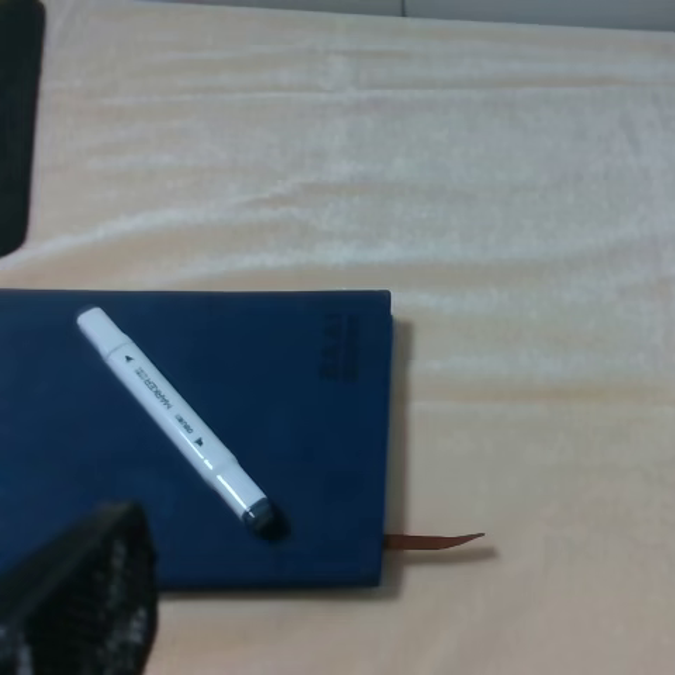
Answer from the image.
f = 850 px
- Please compute the straight-line distance between the brown ribbon bookmark @ column 394, row 542 and the navy notebook @ column 284, row 371. In millimetres, please. Number only.
= 102
- Looking at this photo, what's the depth of the navy notebook? In millimetres, please. Number only.
= 416
- How wide does the white pen measure? In millimetres, please. Number only.
= 15
- Depth to the white pen, please. In millimetres, please. Number only.
= 393
